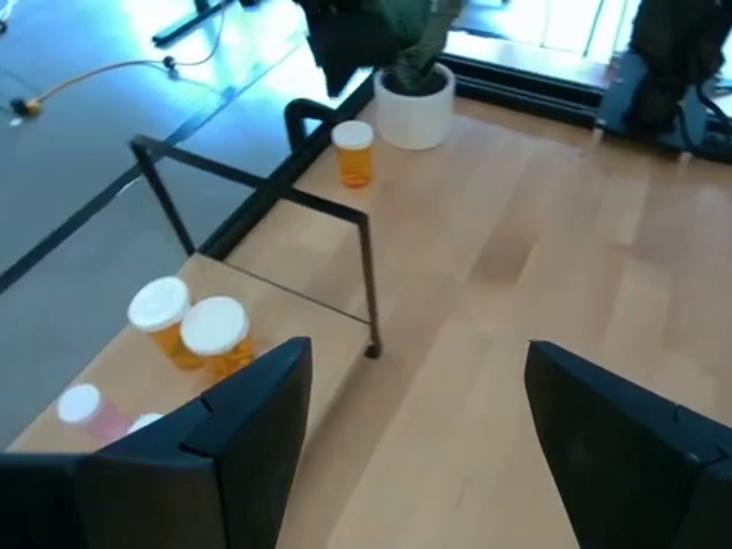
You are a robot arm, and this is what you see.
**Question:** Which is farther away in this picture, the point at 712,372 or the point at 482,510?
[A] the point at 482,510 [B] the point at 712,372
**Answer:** B

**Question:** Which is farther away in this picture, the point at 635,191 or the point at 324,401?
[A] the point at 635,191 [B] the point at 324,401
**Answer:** A

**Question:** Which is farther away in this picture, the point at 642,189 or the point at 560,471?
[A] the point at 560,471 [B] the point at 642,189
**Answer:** B

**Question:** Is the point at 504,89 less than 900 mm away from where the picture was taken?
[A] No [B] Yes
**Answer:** B

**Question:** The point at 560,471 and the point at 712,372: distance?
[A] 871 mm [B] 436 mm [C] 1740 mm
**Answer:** B

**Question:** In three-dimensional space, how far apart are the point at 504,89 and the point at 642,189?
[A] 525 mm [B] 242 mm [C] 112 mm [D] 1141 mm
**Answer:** B

